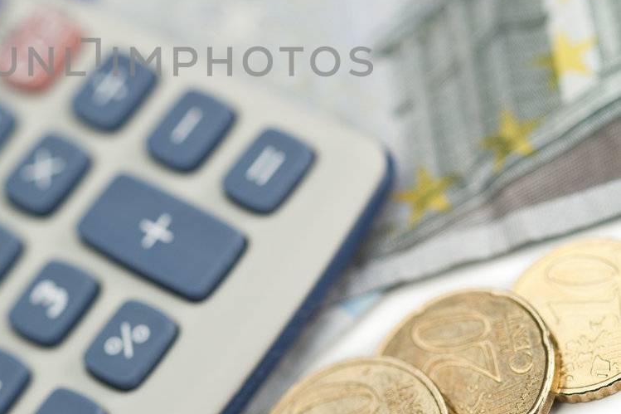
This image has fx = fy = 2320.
The overall length of the calculator button seen at (161, 236) works out to 1.8 centimetres.
For the red calculator button seen at (37, 50), the width is 1.2 centimetres.
In the real scene, the red calculator button seen at (37, 50) and the calculator button seen at (161, 236) are separated by 3.6 centimetres, point to point.
The camera is separated from the calculator button seen at (161, 236) by 27.9 centimetres.
As far as I can tell, the red calculator button seen at (37, 50) is 30.2 centimetres from the camera.
